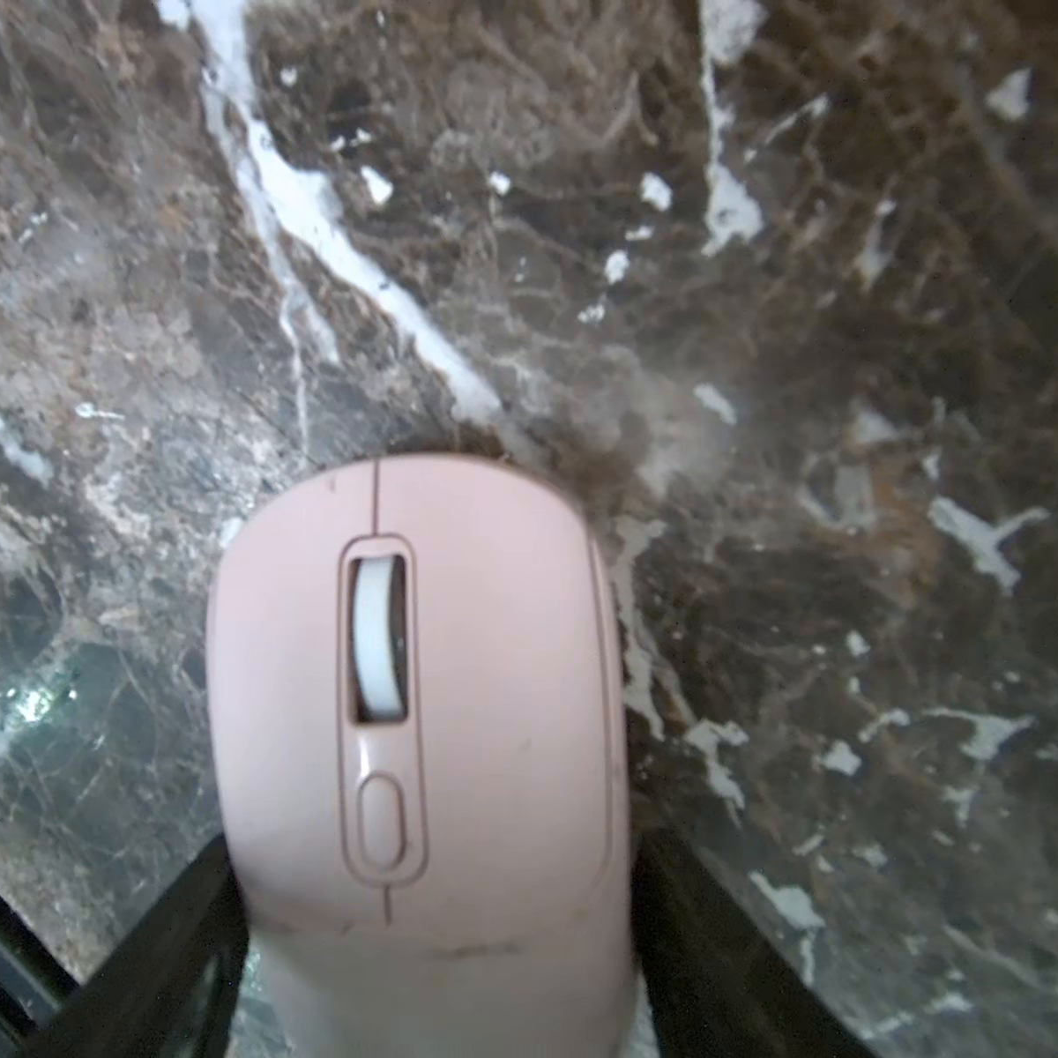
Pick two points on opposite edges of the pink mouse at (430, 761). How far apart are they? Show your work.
Actual span ≈ 5.5 cm
Edge pixels: (216, 776), (625, 748)
Span in pixels = √((625 − 216)² + (776 − 748)²) = 410 px
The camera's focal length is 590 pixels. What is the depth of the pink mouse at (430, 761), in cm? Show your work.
Distance = focal length × actual span / span in pixels = 590 × 5.5 / 410 = 7.9 cm
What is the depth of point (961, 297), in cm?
8.0
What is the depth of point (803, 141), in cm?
8.1
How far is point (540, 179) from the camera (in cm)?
8.8
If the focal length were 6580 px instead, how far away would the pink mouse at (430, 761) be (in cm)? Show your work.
Distance = focal length × actual span / span in pixels = 6580 × 5.5 / 410 = 88.3 cm
